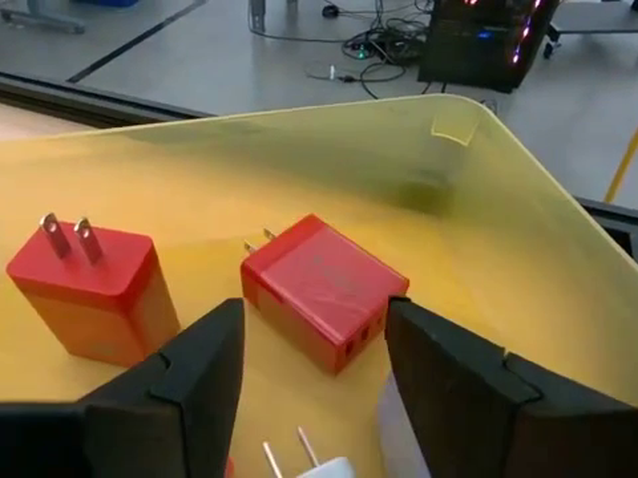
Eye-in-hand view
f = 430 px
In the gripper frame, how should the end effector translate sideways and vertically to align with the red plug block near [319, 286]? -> right 0.008 metres, then down 0.021 metres
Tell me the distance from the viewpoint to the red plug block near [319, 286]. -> 0.172 metres
